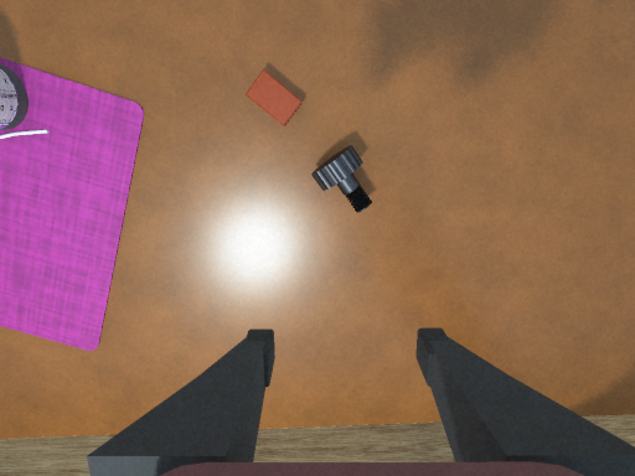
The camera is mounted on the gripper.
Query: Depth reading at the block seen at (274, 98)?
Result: That's 15.2 inches.
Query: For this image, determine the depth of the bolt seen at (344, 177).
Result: Maybe 14.9 inches.
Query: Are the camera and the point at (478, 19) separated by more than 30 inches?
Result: no
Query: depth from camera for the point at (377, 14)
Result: 15.0 inches from the camera.
